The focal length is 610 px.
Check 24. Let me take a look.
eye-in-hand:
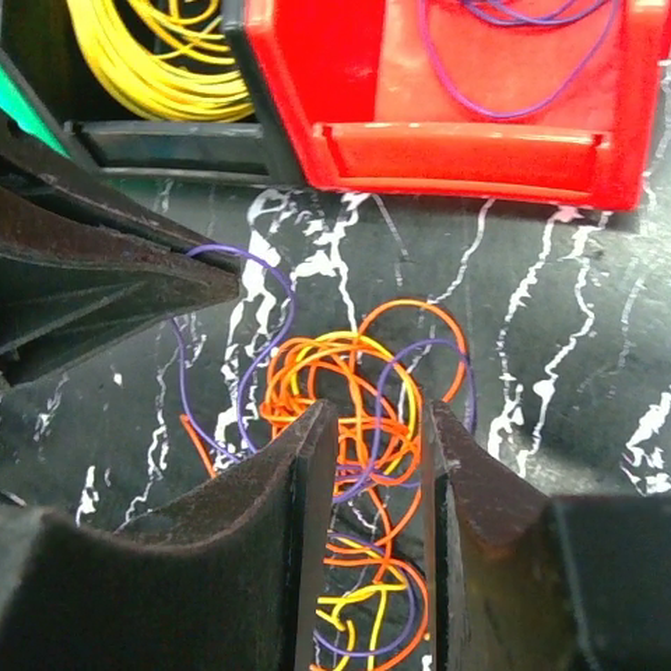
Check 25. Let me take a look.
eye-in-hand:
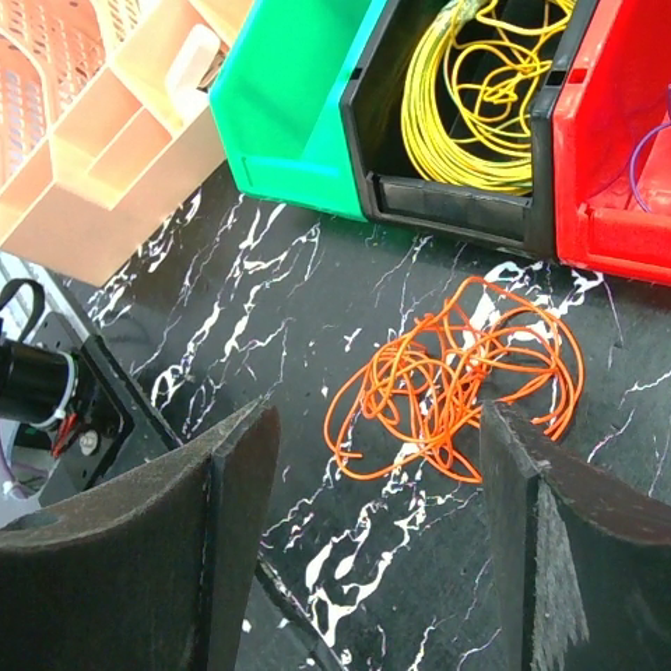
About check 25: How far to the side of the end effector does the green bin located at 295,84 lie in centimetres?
Left by 6.3 cm
